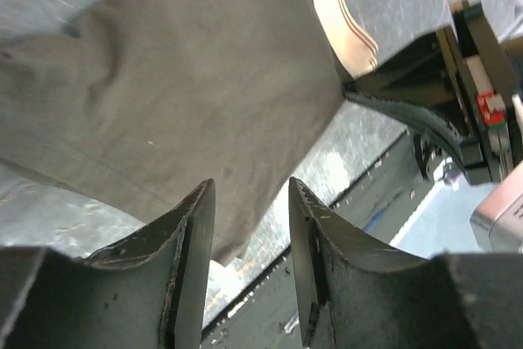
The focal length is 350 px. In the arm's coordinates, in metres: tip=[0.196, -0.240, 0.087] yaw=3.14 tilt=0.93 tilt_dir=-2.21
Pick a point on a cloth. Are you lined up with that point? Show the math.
Cloth: at (200, 75)
Going straight down, the gripper lands at: (171, 155)
Error right in the picture ≈ 0.020 m
Error up in the picture ≈ 0.048 m
Picture right, in the arm's axes = (cos(yaw), sin(yaw)) = (cos(3.14), sin(3.14)) = (-1.000, 0.002)
Picture up, in the arm's axes = (-sin(yaw), cos(yaw)) = (-0.002, -1.000)
Move = error right * picture right + error up * picture up = 0.020 * (-1.000, 0.002) + 0.048 * (-0.002, -1.000) = (-0.020, -0.048) m
New position = tip + move = (0.196, -0.240) + (-0.020, -0.048) = (0.176, -0.288) m
Length of the move = sqrt((-0.020)^2 + (-0.048)^2) = 0.052 m
Lined up (within 0.02 m)? 0.052 >= 0.02, so no
